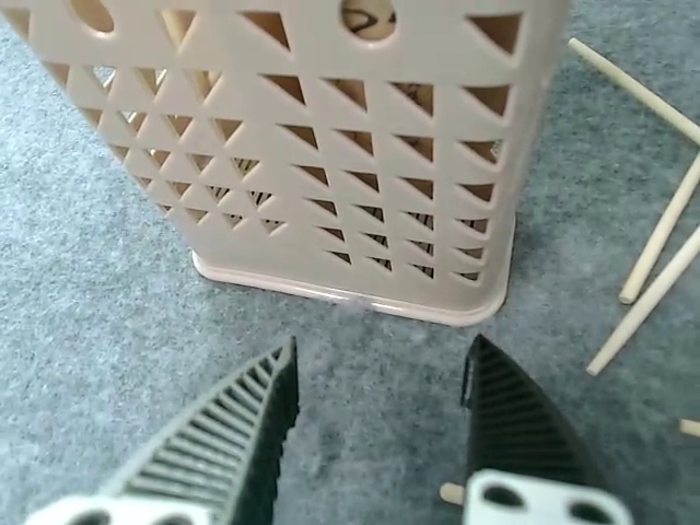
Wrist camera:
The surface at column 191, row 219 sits 0.190 metres from the camera.
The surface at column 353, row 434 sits 0.183 metres from the camera.
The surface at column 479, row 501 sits 0.072 metres from the camera.
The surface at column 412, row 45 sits 0.100 metres from the camera.
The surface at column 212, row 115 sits 0.135 metres from the camera.
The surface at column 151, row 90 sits 0.133 metres from the camera.
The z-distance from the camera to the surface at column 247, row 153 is 0.145 metres.
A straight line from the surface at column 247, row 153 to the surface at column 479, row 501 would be 0.111 metres long.
